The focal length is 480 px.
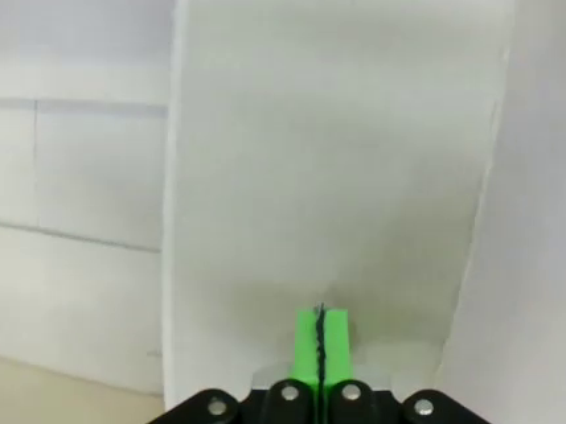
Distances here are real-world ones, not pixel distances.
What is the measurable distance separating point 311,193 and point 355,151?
2.4 cm

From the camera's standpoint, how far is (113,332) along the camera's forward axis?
33.6 centimetres

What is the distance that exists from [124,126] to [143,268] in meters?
0.099

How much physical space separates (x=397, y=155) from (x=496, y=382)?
255 mm

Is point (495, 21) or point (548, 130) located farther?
point (548, 130)

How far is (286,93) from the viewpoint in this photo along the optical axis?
0.175m

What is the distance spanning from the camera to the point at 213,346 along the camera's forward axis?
211mm

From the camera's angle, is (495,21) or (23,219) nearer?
(495,21)

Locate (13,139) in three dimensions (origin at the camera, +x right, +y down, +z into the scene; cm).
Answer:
(-19.2, -5.1, 29.7)

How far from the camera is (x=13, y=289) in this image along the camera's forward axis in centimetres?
33.1

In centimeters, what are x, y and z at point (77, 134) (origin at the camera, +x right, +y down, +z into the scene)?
(-13.8, -5.2, 29.4)

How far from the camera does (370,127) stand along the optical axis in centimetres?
17.5

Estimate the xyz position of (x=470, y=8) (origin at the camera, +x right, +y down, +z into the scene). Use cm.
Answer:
(7.0, -7.7, 15.7)

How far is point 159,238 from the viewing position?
312mm

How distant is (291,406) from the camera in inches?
3.86

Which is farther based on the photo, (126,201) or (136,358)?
(136,358)

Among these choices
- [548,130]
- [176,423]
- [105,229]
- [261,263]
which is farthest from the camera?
[105,229]

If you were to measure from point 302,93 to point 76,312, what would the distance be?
0.259 metres

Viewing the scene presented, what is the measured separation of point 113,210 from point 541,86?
298mm

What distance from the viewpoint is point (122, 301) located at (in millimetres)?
328

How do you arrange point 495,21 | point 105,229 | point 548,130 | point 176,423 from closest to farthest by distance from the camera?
point 176,423 → point 495,21 → point 548,130 → point 105,229

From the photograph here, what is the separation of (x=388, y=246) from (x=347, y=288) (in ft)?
0.082

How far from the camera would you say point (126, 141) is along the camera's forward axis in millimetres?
294
